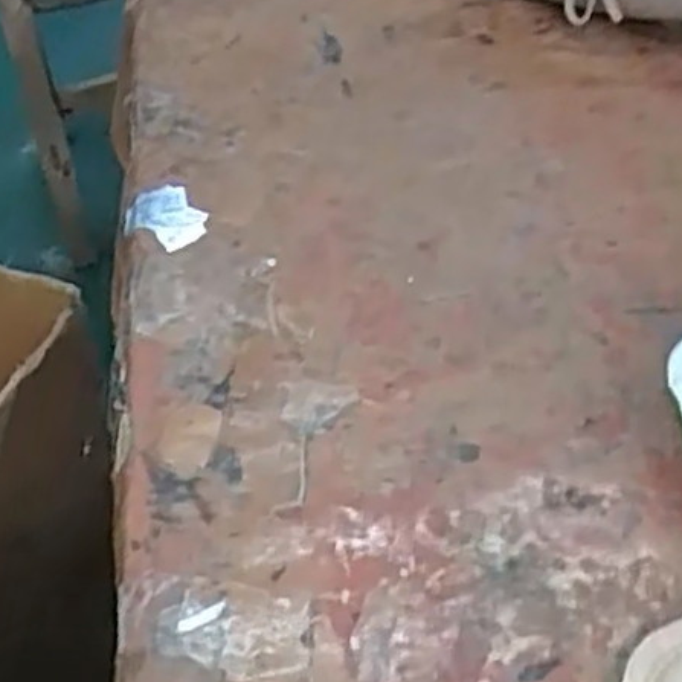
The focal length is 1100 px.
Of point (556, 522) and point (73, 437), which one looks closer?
point (556, 522)

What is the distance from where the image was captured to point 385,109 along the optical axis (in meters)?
0.550

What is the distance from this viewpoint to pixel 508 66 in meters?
0.567

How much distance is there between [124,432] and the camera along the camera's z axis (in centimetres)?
42.8

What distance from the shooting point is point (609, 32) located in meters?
0.577

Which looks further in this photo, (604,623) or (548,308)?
(548,308)

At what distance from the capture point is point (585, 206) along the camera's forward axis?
1.618 ft

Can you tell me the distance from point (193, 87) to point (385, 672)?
1.087 ft

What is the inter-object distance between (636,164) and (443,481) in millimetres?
200

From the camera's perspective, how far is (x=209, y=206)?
503 mm

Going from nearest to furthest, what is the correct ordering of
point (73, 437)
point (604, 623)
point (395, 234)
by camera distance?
1. point (604, 623)
2. point (395, 234)
3. point (73, 437)

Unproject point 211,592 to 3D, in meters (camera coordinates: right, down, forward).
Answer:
(-0.043, 0.084, 0.376)

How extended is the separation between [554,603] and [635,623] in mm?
26

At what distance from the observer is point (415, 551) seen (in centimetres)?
38.2

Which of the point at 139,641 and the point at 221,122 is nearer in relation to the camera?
the point at 139,641

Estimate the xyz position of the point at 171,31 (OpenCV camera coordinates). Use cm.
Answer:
(-9.5, -17.3, 60.8)

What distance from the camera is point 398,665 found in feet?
1.159

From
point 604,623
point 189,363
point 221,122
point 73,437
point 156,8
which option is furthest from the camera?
point 73,437

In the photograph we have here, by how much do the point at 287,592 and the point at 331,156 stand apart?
22.8 cm

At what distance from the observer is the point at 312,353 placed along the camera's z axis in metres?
0.441

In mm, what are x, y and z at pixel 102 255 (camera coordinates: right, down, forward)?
(-331, -119, 1527)
